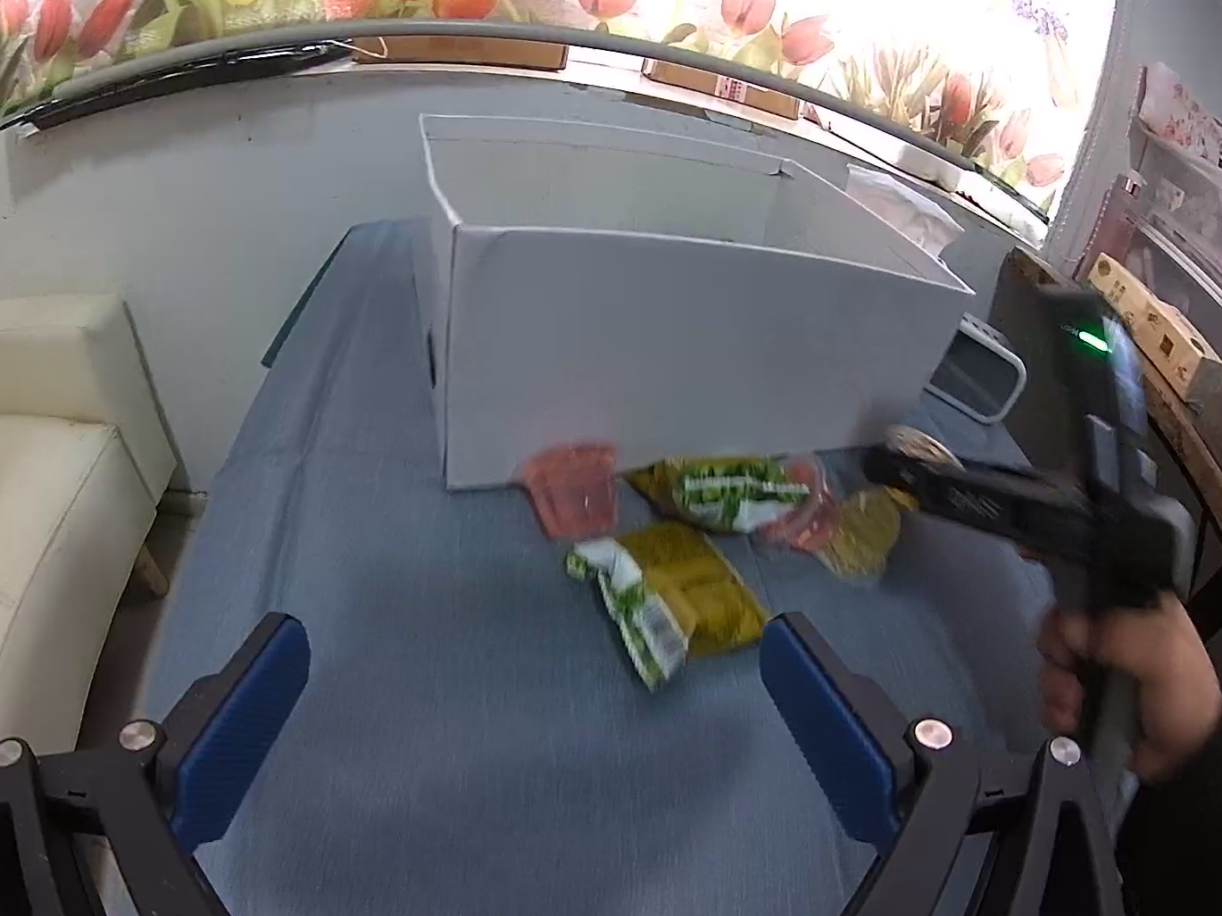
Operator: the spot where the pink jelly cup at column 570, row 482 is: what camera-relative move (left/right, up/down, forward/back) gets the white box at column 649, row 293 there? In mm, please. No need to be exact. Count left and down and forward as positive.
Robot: 27, 69, 31
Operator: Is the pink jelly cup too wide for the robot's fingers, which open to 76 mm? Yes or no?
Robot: no
